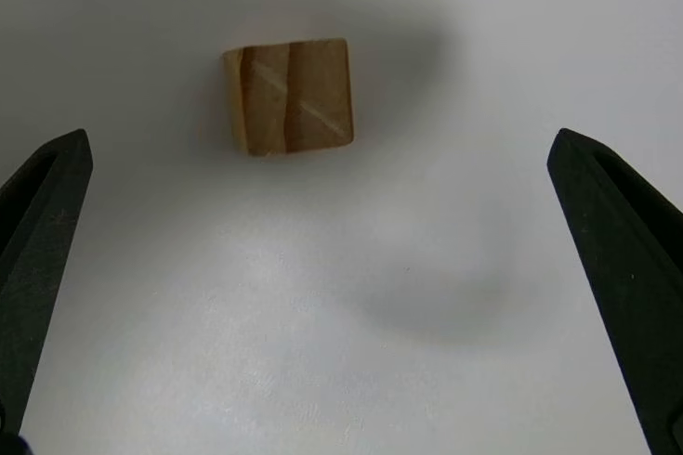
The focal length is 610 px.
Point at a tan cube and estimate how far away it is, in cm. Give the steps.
Position in the image: (287, 76)
Endpoints: (284, 44), (295, 152)
Size in pixels = √((295 − 284)² + (152 − 44)²) = 109 px
True size ≈ 2.6 cm
Distance from the camera = focal length × true size ÷ size in pixels = 610 × 2.6 ÷ 109 = 14.6 cm
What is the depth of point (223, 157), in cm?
16.7
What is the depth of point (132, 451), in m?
0.174
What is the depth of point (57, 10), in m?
0.151
